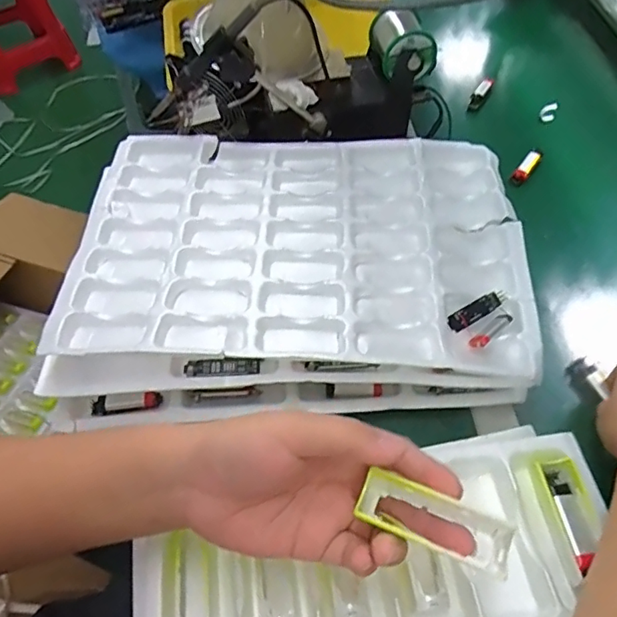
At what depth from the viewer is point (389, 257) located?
53.2 centimetres

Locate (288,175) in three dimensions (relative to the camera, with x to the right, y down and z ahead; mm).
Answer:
(-24, -160, 622)

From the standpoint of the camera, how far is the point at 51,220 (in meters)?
1.276

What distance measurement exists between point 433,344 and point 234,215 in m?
0.259

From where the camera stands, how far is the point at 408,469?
11.07 inches

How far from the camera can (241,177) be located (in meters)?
0.609

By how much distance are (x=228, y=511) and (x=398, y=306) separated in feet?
0.915

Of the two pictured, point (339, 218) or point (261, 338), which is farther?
point (339, 218)

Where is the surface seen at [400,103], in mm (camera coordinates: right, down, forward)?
(122, -272, 686)

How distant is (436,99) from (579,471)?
20.79 inches

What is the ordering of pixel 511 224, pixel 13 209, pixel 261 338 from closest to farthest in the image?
pixel 261 338 < pixel 511 224 < pixel 13 209

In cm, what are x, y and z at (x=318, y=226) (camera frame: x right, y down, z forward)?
(1.1, -9.1, 57.0)

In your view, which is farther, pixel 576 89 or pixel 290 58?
pixel 576 89

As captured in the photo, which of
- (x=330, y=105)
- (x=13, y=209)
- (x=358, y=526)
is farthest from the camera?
(x=13, y=209)

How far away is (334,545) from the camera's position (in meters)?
0.291

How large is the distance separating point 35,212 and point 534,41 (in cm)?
116.5

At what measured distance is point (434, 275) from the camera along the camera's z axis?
51.6 cm

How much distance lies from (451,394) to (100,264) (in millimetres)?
375

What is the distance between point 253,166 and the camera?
0.619 m

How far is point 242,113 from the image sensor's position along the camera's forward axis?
0.653m

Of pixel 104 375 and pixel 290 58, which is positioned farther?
pixel 290 58

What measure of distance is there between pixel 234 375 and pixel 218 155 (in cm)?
30.6

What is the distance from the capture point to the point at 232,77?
1.923 ft
